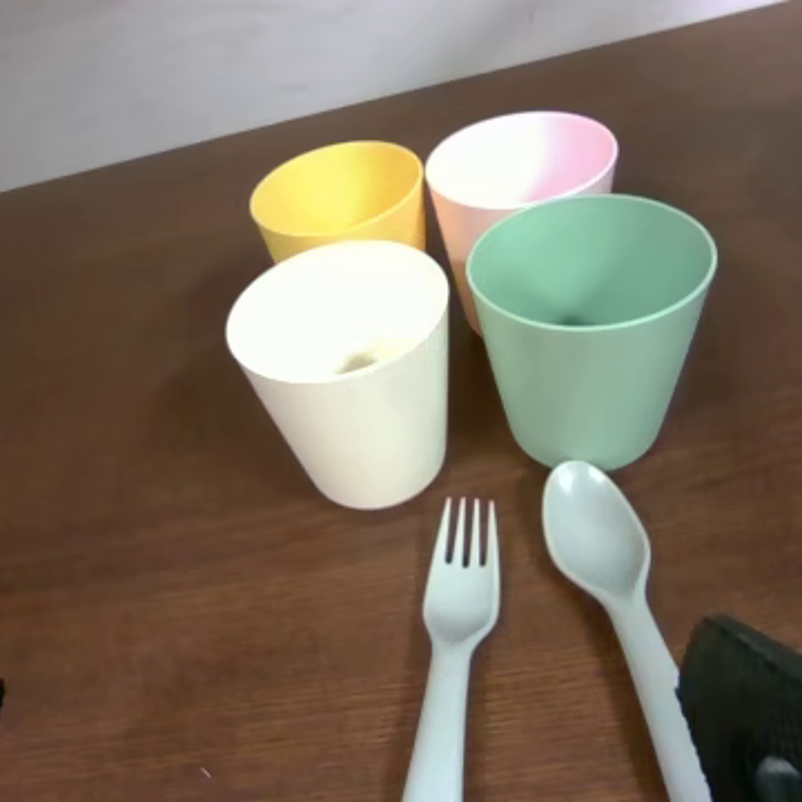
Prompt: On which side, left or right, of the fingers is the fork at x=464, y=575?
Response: I'd say right.

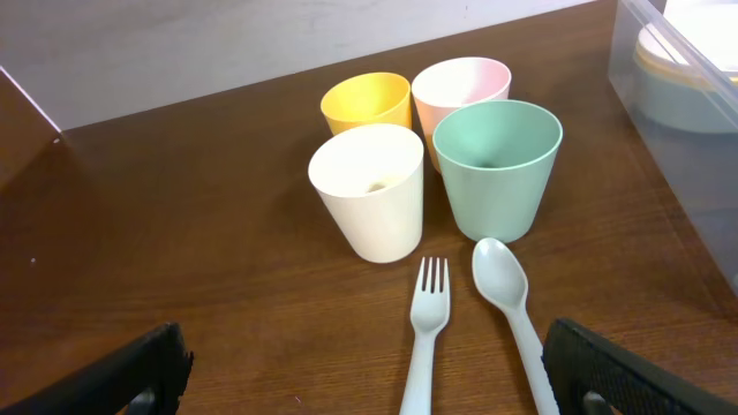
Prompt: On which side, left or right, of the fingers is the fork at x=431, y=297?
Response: I'd say right.

